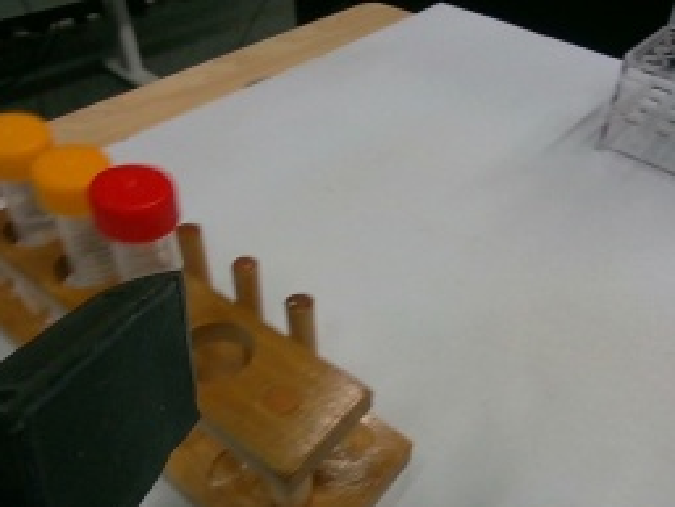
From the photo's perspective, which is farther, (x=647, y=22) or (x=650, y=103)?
(x=647, y=22)

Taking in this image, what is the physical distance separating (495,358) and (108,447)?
0.746 feet

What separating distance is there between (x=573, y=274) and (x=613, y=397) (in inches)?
3.29

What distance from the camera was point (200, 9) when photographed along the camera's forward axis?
231.2 centimetres

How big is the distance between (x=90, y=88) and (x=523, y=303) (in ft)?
5.820

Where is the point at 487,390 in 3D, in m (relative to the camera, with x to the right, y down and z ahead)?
(0.070, 0.064, 0.258)

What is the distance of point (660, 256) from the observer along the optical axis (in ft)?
1.063

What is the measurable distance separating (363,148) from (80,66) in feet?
5.775

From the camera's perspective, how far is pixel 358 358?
0.274m

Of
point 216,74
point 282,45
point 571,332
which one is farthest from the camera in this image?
point 282,45

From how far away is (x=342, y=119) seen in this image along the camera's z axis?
0.446m

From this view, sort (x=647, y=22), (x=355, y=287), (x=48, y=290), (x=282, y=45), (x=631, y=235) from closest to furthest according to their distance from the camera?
(x=48, y=290), (x=355, y=287), (x=631, y=235), (x=282, y=45), (x=647, y=22)

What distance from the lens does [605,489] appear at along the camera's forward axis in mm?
218

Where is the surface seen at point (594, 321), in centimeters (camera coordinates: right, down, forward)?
(13.6, 3.6, 28.7)

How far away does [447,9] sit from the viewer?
0.630 m

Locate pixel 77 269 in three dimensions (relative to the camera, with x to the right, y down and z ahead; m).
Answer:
(-0.081, 0.005, 0.191)

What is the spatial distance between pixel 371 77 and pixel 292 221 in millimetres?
207

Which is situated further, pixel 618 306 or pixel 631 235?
pixel 631 235

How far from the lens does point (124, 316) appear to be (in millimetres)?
74

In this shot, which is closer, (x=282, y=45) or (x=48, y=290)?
(x=48, y=290)

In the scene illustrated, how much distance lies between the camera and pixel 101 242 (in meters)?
0.185

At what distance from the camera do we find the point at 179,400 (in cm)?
8.6

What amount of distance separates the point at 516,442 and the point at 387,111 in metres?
0.295
